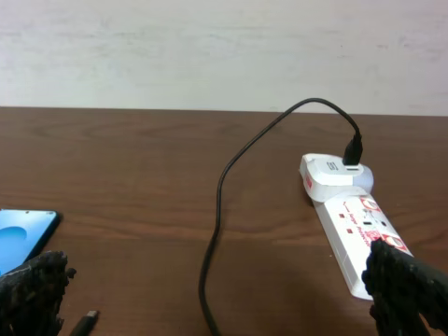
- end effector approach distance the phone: 6.9 in
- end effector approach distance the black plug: 9.1 in
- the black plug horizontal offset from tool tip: 6.1 in right
